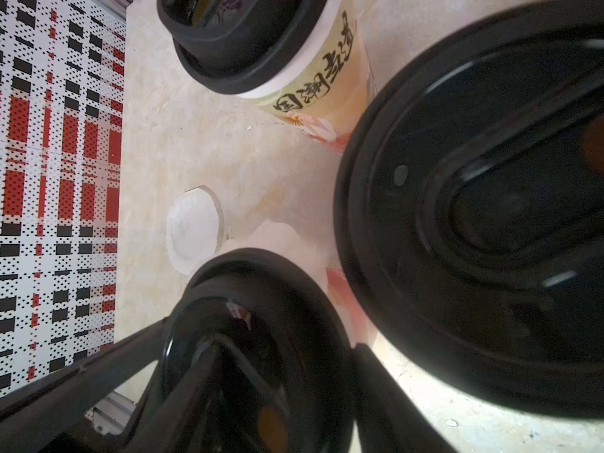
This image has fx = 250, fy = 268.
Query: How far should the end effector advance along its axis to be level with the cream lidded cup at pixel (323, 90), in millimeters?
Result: 95 millimeters
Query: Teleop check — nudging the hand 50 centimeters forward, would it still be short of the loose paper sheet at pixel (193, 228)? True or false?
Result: False
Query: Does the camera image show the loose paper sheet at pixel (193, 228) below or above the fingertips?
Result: Above
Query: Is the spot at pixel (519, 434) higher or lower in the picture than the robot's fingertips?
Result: Lower
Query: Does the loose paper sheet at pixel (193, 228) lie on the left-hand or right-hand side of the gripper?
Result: Left
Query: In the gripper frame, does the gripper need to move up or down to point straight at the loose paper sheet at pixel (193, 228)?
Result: Down
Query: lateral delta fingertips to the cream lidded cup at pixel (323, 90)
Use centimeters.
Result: Right 2.0 centimeters
